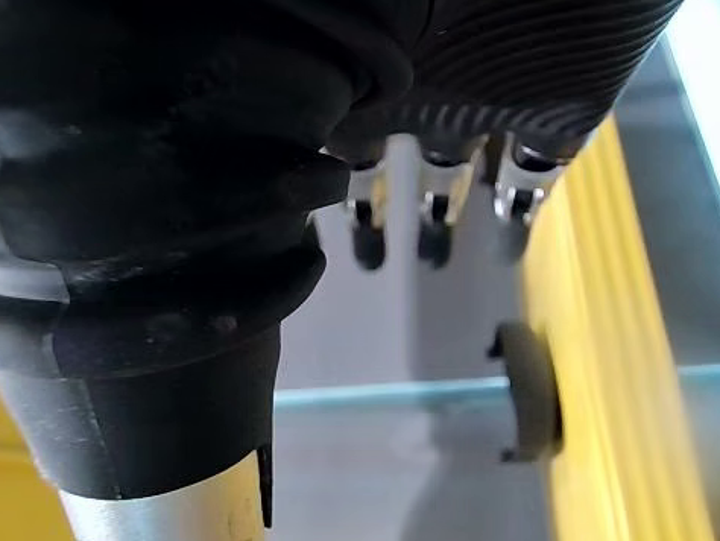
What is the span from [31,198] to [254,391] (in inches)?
1.53

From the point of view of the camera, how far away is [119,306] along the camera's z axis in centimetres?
5.5

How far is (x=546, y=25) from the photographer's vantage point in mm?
72

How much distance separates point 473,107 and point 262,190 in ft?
0.172

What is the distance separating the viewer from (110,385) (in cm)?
5.9

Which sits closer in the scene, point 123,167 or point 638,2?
point 123,167

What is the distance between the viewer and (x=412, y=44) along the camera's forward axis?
0.220ft

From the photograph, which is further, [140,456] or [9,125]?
[140,456]

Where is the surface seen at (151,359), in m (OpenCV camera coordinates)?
(-0.026, 0.011, 0.057)

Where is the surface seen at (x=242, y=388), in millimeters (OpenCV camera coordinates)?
(-18, 18, 69)

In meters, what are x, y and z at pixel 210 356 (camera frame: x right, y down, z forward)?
(-0.020, 0.011, 0.061)

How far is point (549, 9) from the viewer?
69mm

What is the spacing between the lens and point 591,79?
0.281 feet

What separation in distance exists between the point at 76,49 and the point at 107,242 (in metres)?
0.018

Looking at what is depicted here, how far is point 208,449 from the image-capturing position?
68 millimetres

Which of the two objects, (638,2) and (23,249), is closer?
(23,249)

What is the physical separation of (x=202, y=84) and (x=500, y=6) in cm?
4.4

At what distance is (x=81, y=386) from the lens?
0.059 m

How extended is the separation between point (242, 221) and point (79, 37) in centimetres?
2.3

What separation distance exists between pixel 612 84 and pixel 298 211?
67mm

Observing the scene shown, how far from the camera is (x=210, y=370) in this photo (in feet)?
0.208
